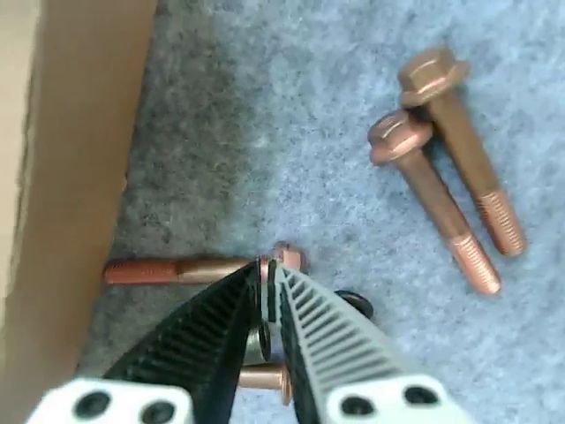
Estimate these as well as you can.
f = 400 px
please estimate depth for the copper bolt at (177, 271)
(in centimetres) ~14 centimetres.
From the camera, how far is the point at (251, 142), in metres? ~0.12 metres.
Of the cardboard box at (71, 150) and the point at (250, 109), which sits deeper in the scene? The point at (250, 109).
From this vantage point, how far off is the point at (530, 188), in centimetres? ~13 centimetres.
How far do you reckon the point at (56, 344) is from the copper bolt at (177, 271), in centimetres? ~4 centimetres.
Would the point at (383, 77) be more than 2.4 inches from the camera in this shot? Yes.
